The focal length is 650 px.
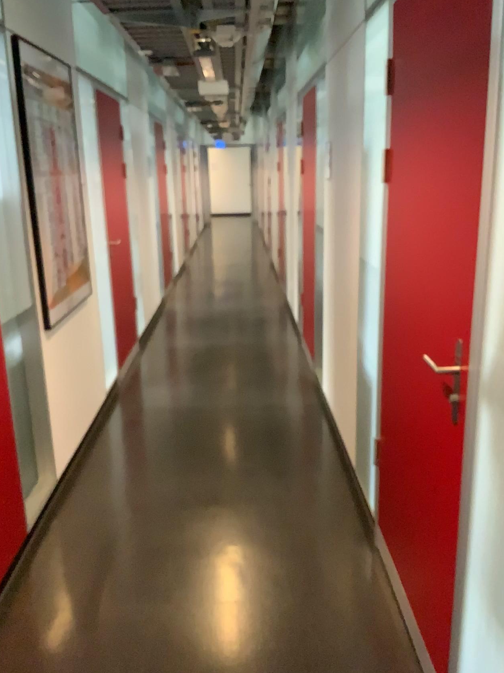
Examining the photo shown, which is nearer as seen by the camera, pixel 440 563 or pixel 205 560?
pixel 440 563

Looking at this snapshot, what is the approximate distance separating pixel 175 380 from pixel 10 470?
2.53 metres

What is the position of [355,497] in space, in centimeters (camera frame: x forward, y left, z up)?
(316, -51, -78)

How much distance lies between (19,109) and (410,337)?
6.24ft

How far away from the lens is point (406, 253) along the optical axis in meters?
2.17

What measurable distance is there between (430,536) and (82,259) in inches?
104

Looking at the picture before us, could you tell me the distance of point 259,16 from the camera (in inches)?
131

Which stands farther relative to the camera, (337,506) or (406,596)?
(337,506)

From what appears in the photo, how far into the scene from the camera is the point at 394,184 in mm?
2281

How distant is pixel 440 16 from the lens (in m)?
1.71

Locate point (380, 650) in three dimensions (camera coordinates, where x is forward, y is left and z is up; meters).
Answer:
(2.16, -0.43, -1.05)

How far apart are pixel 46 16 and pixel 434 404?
275 centimetres

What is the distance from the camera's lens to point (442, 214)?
1761mm

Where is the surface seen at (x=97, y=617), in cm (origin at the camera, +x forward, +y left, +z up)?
(235, 56, -102)

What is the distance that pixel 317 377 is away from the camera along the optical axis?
15.8 ft

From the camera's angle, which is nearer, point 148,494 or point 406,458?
point 406,458

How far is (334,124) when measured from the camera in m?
3.38

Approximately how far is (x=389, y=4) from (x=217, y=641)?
2.38 meters

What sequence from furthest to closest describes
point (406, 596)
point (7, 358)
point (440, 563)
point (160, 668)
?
point (7, 358)
point (406, 596)
point (160, 668)
point (440, 563)

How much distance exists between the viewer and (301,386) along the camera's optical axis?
4.78 m

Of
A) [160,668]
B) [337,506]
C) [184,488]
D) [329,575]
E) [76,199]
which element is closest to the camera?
[160,668]

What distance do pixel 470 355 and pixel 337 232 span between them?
77.2 inches

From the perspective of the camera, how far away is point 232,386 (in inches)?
190
